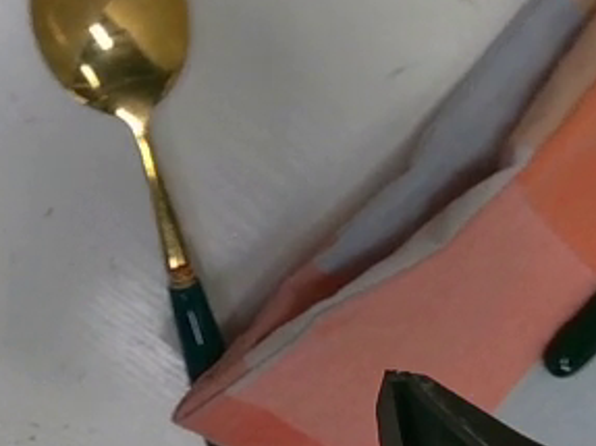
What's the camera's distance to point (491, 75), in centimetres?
I'd estimate 24.4 cm.
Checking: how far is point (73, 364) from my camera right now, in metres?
The depth is 0.262 m.
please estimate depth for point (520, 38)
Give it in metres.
Roughly 0.243 m.
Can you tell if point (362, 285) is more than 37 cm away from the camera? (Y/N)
N
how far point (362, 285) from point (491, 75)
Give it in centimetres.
Close to 7.0 cm.
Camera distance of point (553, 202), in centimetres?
The camera is 26.3 cm from point (553, 202).
